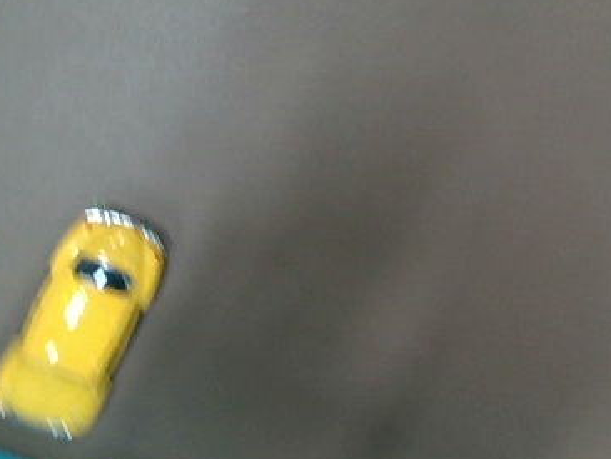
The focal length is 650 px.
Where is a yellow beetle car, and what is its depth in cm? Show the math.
Position in the image: (30, 396)
Edge pixels: (36, 300), (125, 345)
Span in pixels = √((125 - 36)² + (345 - 300)²) = 100 px
Real span ≈ 4.3 cm
Distance from the camera = focal length · real span / span in pixels = 650 · 4.3 / 100 = 27.9 cm
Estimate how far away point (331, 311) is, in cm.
32.2
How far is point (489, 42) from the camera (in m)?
0.30
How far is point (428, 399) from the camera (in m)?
0.34
